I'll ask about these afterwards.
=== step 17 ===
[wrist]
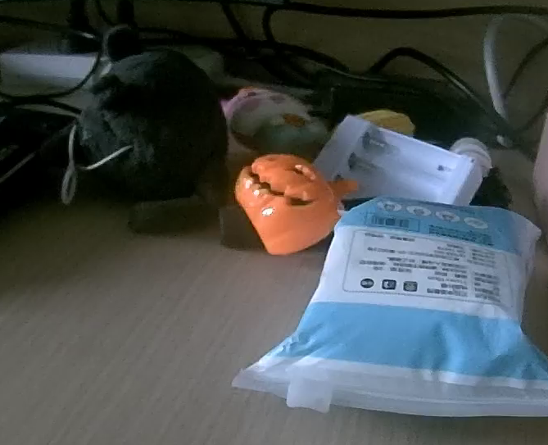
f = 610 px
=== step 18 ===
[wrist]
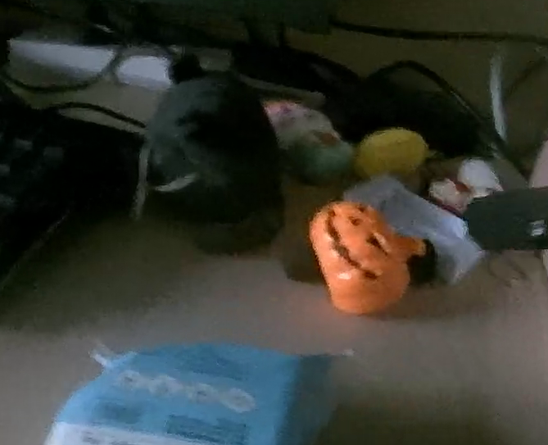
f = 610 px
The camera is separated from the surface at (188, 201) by 29.3 cm.
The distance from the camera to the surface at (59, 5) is 48.9 cm.
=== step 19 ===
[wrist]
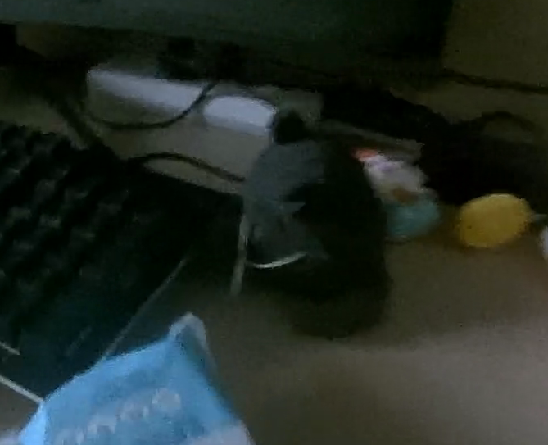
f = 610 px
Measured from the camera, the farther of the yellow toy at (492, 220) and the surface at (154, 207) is the yellow toy at (492, 220).
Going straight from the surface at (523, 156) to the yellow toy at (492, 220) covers 9.2 cm.
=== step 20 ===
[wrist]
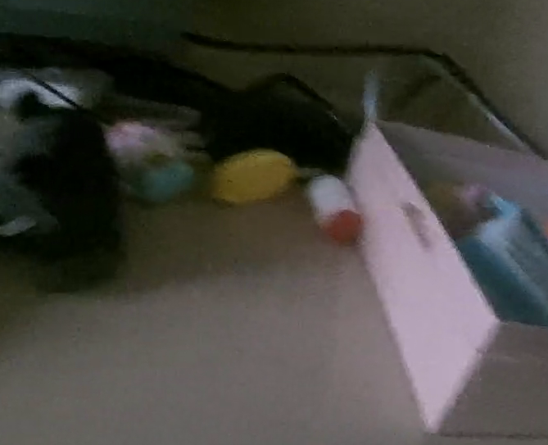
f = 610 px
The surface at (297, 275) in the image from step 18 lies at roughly 29.3 cm from the camera.
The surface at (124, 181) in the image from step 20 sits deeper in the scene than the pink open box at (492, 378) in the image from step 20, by 12.3 cm.
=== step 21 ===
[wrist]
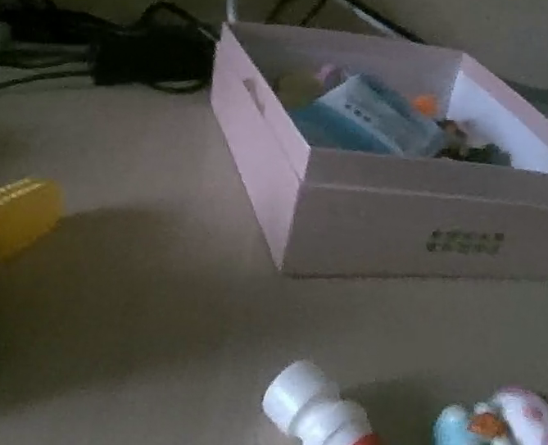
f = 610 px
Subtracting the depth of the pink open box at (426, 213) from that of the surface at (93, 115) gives 12.0 cm.
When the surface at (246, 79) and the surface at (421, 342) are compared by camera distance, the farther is the surface at (246, 79).
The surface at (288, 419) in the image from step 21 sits 19.6 cm from the camera.
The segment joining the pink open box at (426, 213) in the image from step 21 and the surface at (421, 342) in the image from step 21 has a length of 6.1 cm.
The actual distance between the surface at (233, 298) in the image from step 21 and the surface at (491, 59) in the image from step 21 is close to 37.9 cm.
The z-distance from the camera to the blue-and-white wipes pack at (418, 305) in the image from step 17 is 16.7 cm.
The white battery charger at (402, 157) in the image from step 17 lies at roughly 30.4 cm from the camera.
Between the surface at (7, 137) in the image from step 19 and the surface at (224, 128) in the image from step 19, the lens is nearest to the surface at (7, 137) in the image from step 19.
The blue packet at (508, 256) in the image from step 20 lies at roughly 30.5 cm from the camera.
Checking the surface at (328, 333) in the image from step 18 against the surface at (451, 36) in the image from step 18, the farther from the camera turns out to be the surface at (451, 36) in the image from step 18.
